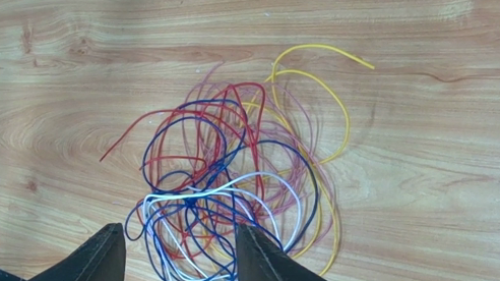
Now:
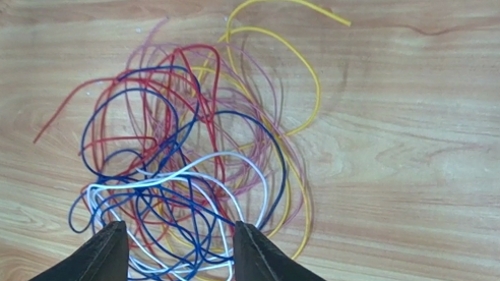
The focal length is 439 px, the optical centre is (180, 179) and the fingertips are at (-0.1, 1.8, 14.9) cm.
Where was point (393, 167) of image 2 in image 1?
[414, 194]
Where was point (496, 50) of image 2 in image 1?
out of view
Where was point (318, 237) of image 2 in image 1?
[345, 256]
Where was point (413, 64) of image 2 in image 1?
[432, 106]
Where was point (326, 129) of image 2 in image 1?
[355, 159]
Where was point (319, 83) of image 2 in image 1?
[350, 119]
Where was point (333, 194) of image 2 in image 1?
[360, 217]
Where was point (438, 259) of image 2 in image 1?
[455, 280]
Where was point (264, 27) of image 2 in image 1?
[305, 71]
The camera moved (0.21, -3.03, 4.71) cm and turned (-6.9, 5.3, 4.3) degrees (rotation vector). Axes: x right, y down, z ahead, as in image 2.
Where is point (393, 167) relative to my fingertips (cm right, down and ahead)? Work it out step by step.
Same point in image 1: (414, 194)
Lens distortion: small
With the camera's turn undone = (414, 194) rotated by (6.9, -5.3, -4.3) degrees = (364, 126)
Disparity in y = 126 - 167 = -41 px
Pixels from centre = 126 - 179 = -53 px
Depth = (focal length · move down - pixels from centre · move ahead) / disparity = (439 · (-3.03) - (-53) · 4.71) / (-41) = (-1330.17 - (-249.63)) / (-41) = -1080.54 / (-41) = 26.4 cm
Right of the camera = (x - centre x) · depth / focal length = (393 - 180) · 26.4 / 439 = 12.8 cm
Down from the camera = (y - centre y) · depth / focal length = (167 - 179) · 26.4 / 439 = -0.7 cm
From the fingertips = (right, down, depth) - fingertips = (12.8, -0.7, 26.4) - (-0.1, 1.8, 14.9) = (12.9, -2.5, 11.5) cm
If I closed now, would that point be between the fingertips? no
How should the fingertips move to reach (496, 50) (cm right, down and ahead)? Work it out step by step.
Same point in image 1: out of view, so can't triangulate
Estimated depth ≈ 23.1 cm
Right of the camera ≈ 16.8 cm
Down from the camera ≈ -6.9 cm
From the fingertips = (right, down, depth) - fingertips = (16.8, -6.9, 23.1) - (-0.1, 1.8, 14.9) = (16.9, -8.7, 8.2) cm
If I closed now, would that point be between the fingertips? no
